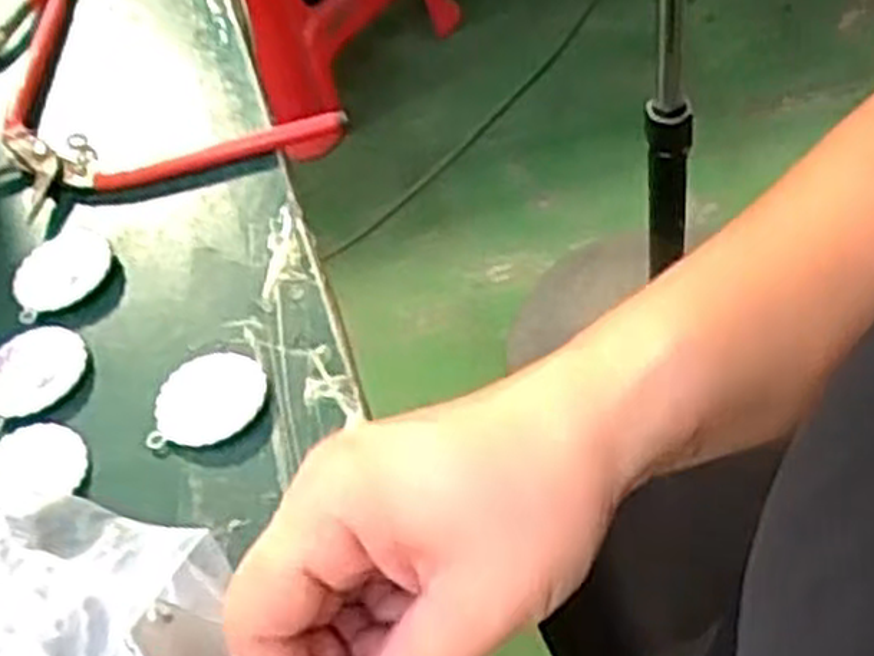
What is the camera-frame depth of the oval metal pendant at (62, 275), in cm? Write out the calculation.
Edge pixels: (16, 301), (109, 240)
True size across the line of sight: about 4.2 cm
Size in the image = sqrt((109 - 16)^2 + (301 - 240)^2) = 111 px
Focal length: about 1030 px
Distance from the camera = focal length * true size / size in the image = 1030 * 4.2 / 111 = 39.0 cm
